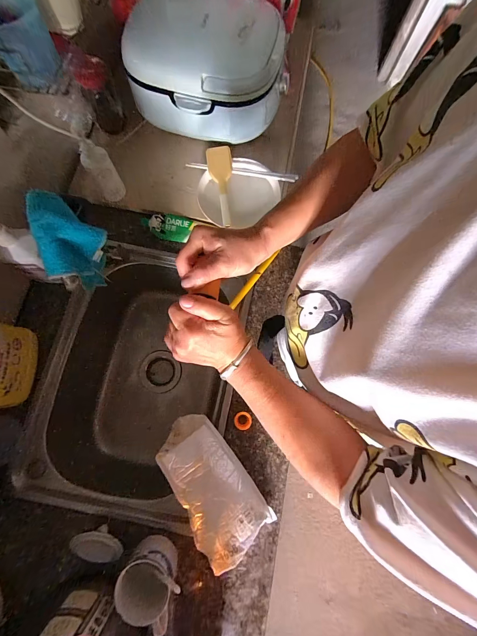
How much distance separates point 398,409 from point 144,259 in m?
0.566

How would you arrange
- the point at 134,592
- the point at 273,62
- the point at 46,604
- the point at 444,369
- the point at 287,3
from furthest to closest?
1. the point at 287,3
2. the point at 273,62
3. the point at 46,604
4. the point at 134,592
5. the point at 444,369

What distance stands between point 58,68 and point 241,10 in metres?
0.374

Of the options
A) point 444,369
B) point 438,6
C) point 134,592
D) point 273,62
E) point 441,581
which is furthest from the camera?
point 438,6

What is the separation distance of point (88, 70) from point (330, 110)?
4.999 feet

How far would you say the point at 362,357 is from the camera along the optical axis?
0.243 metres

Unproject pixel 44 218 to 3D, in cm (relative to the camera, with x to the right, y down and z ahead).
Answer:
(-24.2, -12.4, 34.2)

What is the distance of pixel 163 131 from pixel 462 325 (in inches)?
28.95

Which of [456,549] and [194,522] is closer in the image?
[456,549]

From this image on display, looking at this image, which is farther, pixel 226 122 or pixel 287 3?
pixel 287 3

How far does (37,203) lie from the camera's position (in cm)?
34.4

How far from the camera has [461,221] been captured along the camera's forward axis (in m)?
0.168

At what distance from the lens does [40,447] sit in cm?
53.3

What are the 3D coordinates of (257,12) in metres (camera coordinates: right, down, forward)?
(0.039, -0.614, 0.552)

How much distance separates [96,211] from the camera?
62.7 centimetres

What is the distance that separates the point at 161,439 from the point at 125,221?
1.747 ft

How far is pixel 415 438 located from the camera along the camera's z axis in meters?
0.200

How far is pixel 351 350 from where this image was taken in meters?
0.257

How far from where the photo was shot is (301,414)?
0.298 meters

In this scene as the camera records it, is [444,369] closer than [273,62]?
Yes

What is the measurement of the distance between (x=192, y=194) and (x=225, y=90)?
0.201m

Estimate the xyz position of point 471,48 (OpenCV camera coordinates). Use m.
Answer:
(0.181, -0.210, 0.214)

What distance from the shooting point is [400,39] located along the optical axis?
1.396m
